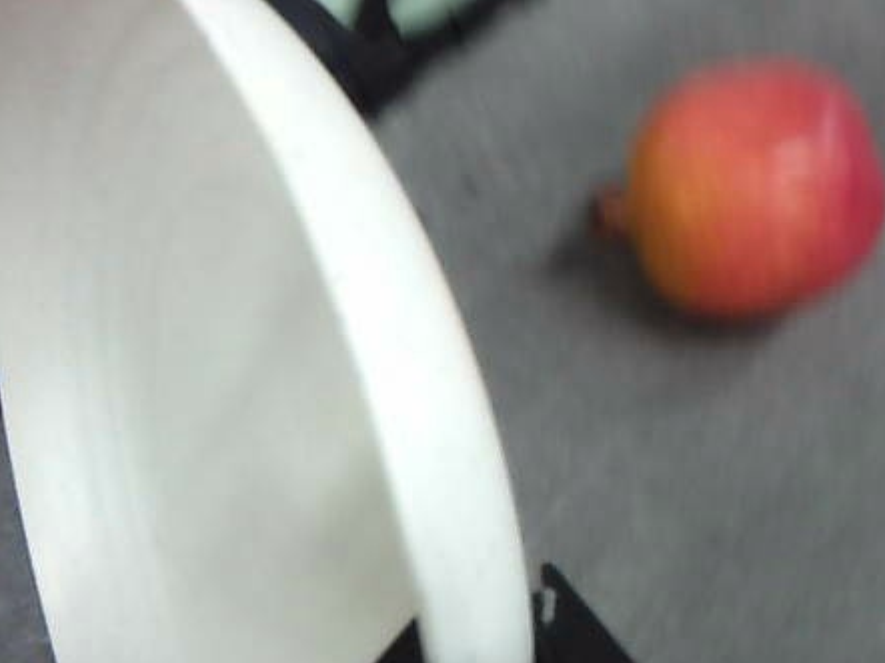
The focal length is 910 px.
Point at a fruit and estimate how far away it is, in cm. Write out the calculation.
Location: (749, 207)
Opposite edges: (651, 279), (854, 98)
Size in the image = √((854 − 651)² + (279 − 98)²) = 272 px
True size ≈ 7.9 cm
Distance from the camera = focal length × true size / size in the image = 910 × 7.9 / 272 = 26.4 cm
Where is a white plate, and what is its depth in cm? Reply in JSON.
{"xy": [261, 473], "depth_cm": 18.3}
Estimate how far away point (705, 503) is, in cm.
27.8
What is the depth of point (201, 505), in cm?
20.4
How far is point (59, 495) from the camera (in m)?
0.234
